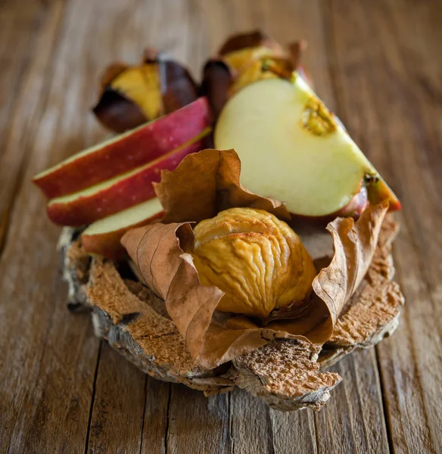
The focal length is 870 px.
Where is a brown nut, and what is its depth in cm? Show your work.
Location: (253, 261)
Edges: (197, 226), (307, 296)
Span in the image = √((307 - 197)² + (296 - 226)²) = 130 px
Physical span ≈ 3.4 cm
Distance from the camera = focal length · physical span / span in the image = 870 · 3.4 / 130 = 22.8 cm
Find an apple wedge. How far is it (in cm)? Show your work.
Location: (297, 151)
Edges: (229, 100), (391, 210)
Span in the image = √((391 - 229)² + (210 - 100)²) = 196 px
Physical span ≈ 5.8 cm
Distance from the camera = focal length · physical span / span in the image = 870 · 5.8 / 196 = 25.7 cm
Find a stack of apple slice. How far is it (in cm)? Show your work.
Location: (122, 178)
Edges: (60, 225), (209, 110)
Span in the image = √((209 - 60)² + (225 - 110)²) = 188 px
Physical span ≈ 5.8 cm
Distance from the camera = focal length · physical span / span in the image = 870 · 5.8 / 188 = 26.8 cm
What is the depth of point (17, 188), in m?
0.322
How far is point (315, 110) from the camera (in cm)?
26.5
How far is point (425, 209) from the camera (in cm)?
31.2
